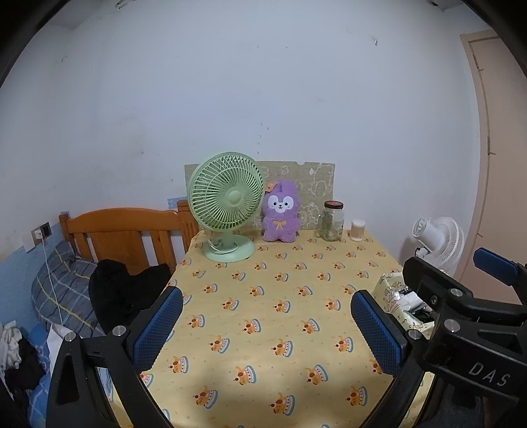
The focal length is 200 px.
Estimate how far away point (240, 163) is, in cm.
49.4
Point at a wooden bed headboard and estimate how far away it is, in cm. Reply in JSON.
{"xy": [114, 229], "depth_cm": 79.4}
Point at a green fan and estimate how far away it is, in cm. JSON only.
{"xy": [226, 186], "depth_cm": 49.1}
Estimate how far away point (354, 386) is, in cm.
23.0
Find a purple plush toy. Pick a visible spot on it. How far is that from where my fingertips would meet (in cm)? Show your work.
Where the fingertips would meet: at (265, 282), depth ≈ 13.1 cm
Purple plush toy: at (280, 204), depth ≈ 71.6 cm
Forward = object depth - fingertip depth = 71.6 - 13.1 = 58.5 cm
Right of the fingertips ≈ 5.5 cm
Down from the fingertips ≈ -12.6 cm
Total distance = sqrt(forward^2 + right^2 + down^2) = sqrt(58.5^2 + 5.5^2 + (-12.6)^2) = 60.1 cm
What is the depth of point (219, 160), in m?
0.463
